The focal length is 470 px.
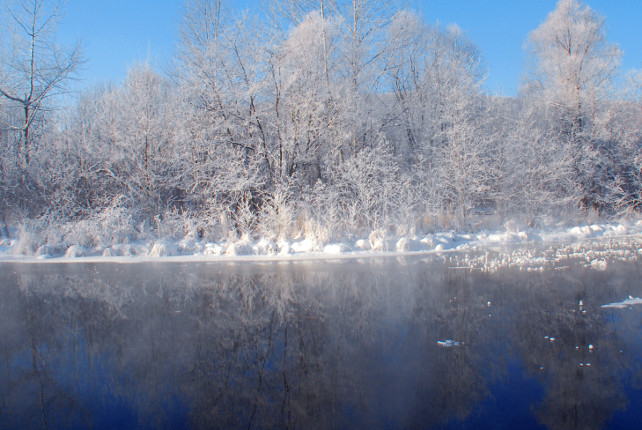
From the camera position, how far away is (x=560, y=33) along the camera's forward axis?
71.8ft

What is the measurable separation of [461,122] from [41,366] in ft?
56.4

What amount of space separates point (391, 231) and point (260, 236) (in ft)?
13.6

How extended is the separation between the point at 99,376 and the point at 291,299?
3.23 meters

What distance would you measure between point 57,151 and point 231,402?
16.7 meters

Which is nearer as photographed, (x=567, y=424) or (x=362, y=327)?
(x=567, y=424)

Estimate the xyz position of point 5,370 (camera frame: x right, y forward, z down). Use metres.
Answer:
(-3.15, 5.07, 1.56)

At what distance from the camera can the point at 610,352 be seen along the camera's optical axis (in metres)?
4.72

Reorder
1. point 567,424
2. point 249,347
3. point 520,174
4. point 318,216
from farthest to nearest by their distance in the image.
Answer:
point 520,174 > point 318,216 > point 249,347 > point 567,424

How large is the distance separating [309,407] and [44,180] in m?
16.8

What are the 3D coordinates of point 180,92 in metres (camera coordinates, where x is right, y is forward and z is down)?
(-5.04, 17.34, -4.45)

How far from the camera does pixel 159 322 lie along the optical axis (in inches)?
256

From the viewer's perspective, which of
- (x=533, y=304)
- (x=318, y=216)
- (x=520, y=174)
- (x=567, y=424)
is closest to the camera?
(x=567, y=424)

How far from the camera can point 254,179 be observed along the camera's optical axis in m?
16.4

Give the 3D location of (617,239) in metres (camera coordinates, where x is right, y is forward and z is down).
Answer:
(9.68, 14.45, 0.79)

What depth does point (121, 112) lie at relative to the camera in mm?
17789

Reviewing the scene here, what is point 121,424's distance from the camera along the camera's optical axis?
379cm

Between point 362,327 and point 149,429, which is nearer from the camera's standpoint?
point 149,429

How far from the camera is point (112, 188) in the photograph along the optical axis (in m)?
17.3

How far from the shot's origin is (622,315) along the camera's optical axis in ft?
19.3

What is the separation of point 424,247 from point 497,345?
27.0 feet

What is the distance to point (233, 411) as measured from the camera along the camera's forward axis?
12.7 feet
